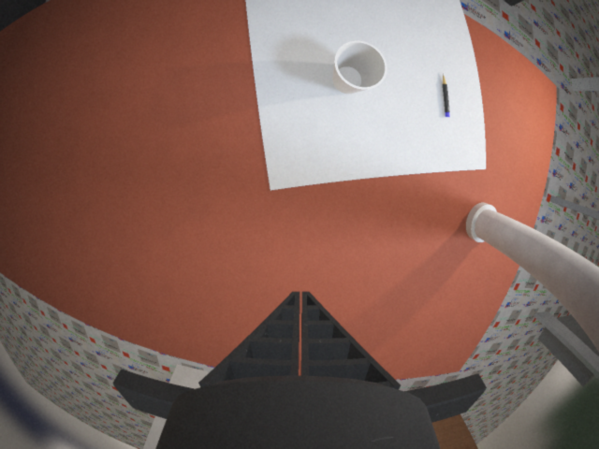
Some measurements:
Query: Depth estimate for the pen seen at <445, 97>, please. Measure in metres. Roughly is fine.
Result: That's 0.38 metres.
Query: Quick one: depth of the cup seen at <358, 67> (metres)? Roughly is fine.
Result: Its depth is about 0.36 metres.
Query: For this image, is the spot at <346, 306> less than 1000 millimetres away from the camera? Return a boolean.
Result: True
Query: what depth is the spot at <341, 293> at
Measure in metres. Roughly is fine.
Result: That's 0.51 metres.
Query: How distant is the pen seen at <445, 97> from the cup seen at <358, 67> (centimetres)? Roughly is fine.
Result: Around 18 centimetres, point to point.
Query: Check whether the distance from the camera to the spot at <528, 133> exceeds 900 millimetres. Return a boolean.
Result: False
